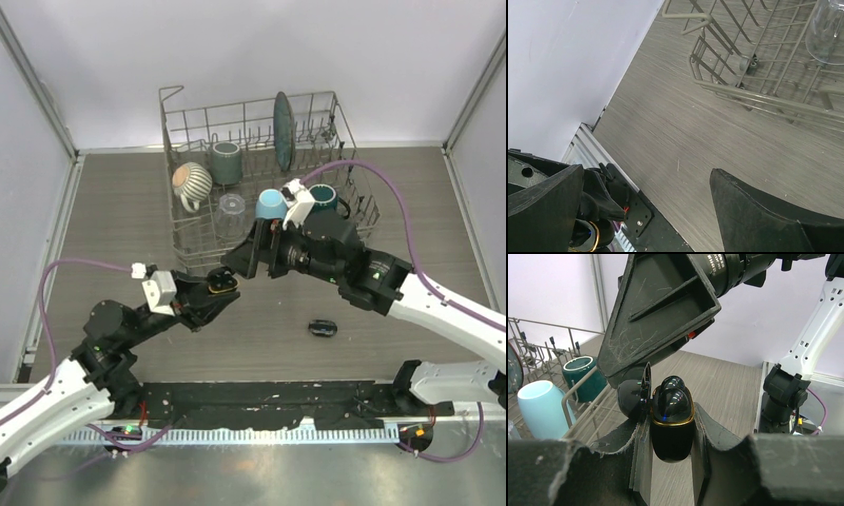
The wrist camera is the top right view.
finger-to-gold-rimmed case at pixel <584, 238> gap ... 0.06 m.
